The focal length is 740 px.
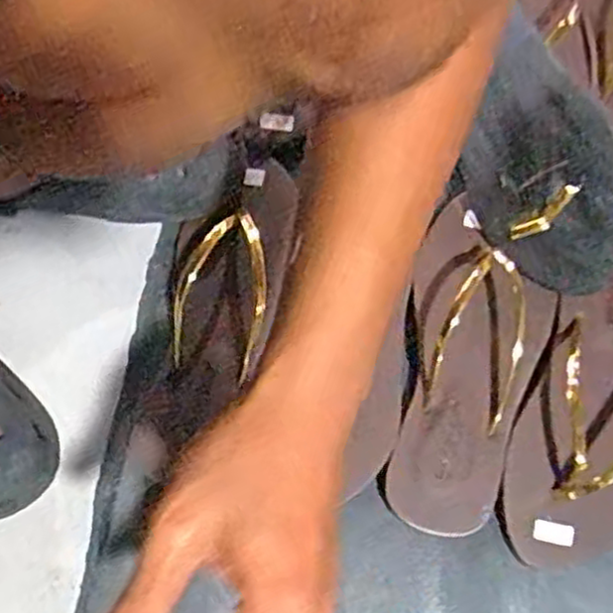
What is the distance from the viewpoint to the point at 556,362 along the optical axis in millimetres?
481

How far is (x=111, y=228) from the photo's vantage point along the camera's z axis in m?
0.535

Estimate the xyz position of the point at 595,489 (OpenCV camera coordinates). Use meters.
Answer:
(0.176, 0.113, 0.462)

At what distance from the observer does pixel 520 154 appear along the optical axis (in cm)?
49.0

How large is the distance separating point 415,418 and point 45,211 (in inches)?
11.85

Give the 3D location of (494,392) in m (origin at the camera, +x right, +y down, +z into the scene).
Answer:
(0.120, 0.057, 0.491)

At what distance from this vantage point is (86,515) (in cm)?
48.3

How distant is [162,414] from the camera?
0.498 metres

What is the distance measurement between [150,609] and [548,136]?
0.366 metres

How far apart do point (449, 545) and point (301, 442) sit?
0.237m

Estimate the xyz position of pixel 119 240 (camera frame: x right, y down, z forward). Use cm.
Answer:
(-13.5, -4.6, 53.4)

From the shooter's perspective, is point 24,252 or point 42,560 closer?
point 42,560

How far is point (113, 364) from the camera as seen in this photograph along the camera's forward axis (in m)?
0.514

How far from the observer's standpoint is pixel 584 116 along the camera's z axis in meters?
0.463

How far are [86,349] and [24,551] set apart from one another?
146mm

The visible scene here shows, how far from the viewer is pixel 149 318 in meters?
0.526

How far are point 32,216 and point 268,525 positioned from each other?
0.364 m

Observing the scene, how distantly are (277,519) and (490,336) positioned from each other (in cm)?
27.1

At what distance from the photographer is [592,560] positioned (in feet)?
1.535
